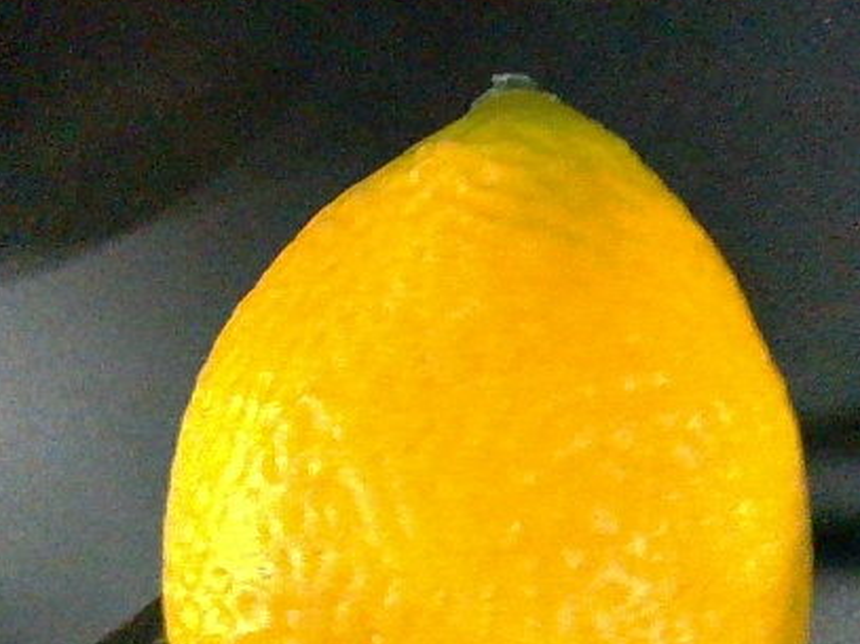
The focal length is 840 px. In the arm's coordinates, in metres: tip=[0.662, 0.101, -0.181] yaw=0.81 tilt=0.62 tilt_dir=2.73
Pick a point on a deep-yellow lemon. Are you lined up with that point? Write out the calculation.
Deep-yellow lemon: at (493, 520)
Where the gripper would land, going straight down: (590, 589)
Gap right in the image ≈ -0.001 m
Gap up in the image ≈ 0.011 m
Image right, in the arm's axes = (cos(yaw), sin(yaw)) = (cos(0.81), sin(0.81)) = (0.689, 0.724)
Image up, in the arm's axes = (-sin(yaw), cos(yaw)) = (-0.724, 0.689)
Move = gap right * image right + gap up * image up = -0.001 * (0.689, 0.724) + 0.011 * (-0.724, 0.689) = (-0.009, 0.007) m
Target = tip + move = (0.662, 0.101) + (-0.009, 0.007) = (0.653, 0.108) m
Length of the move = sqrt((-0.009)^2 + 0.007^2) = 0.011 m
Lined up (within 0.02 m)? 0.011 < 0.02, so yes
